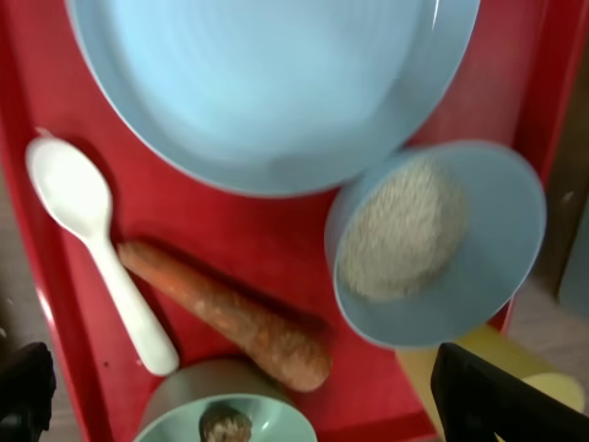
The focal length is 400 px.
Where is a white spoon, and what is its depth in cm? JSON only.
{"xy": [69, 183], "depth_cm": 19.8}
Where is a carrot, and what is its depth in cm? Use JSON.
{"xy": [292, 357], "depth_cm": 23.3}
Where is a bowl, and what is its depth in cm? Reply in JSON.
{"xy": [421, 319], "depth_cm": 24.3}
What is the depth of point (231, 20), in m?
0.189
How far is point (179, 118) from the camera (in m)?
0.201
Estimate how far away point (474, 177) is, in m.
0.229
